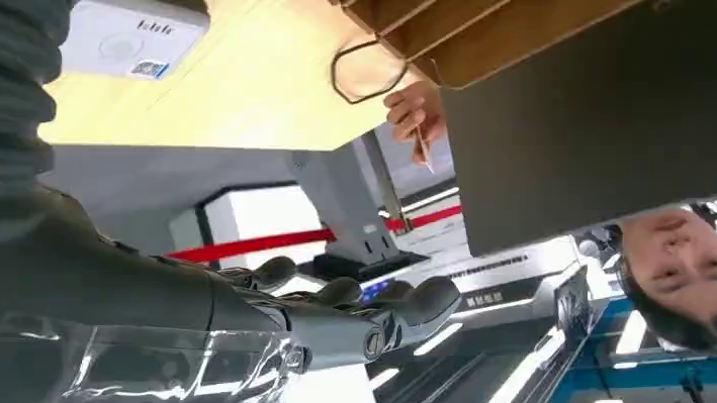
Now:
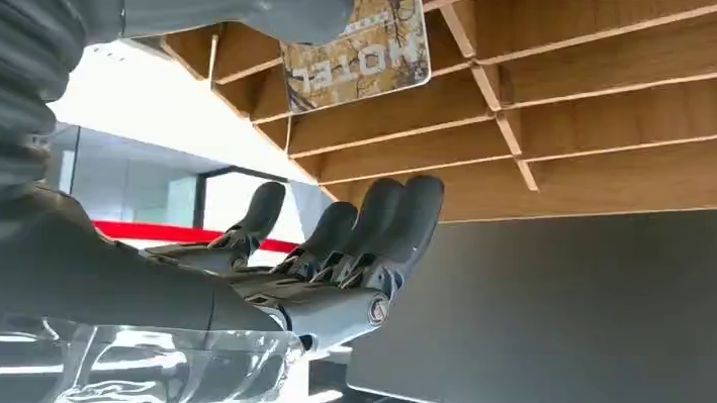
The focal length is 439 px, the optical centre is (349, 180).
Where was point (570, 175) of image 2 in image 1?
out of view
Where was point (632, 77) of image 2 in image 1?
out of view
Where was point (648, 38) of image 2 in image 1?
out of view
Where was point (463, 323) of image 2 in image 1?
[565, 157]
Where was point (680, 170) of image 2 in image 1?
out of view
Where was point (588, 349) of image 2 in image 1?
[692, 126]
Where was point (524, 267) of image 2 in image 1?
[603, 87]
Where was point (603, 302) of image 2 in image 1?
[690, 82]
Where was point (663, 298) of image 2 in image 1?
out of view
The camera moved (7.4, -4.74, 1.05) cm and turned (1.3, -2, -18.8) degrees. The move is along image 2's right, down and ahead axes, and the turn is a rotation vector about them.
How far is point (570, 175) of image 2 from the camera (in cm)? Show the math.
Same point in image 1: out of view, so can't triangulate
Depth ≈ 19.0 cm
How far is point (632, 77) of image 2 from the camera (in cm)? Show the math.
Same point in image 1: out of view, so can't triangulate
Depth ≈ 13.3 cm
